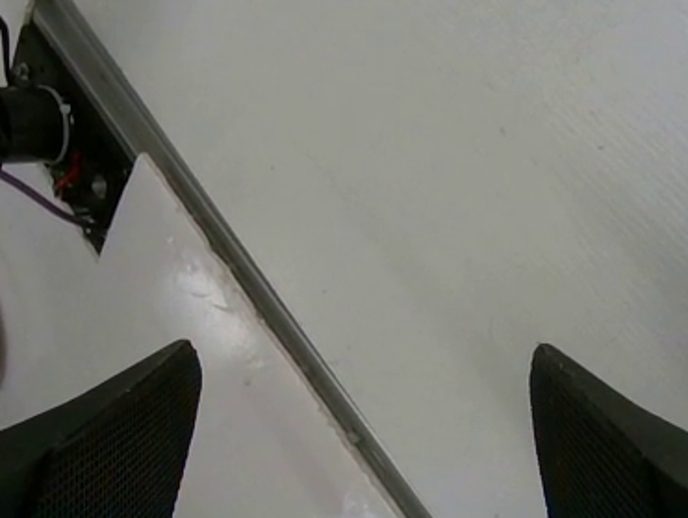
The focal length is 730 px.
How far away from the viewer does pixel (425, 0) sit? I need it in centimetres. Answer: It's about 38.1 centimetres away.
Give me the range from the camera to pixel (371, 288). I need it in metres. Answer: About 0.437 metres.
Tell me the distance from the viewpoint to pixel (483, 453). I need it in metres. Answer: 0.398 metres or so.
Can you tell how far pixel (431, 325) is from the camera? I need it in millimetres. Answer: Somewhere near 410 millimetres.
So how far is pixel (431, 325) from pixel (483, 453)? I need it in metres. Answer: It comes to 0.077 metres.
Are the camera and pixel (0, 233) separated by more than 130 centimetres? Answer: No
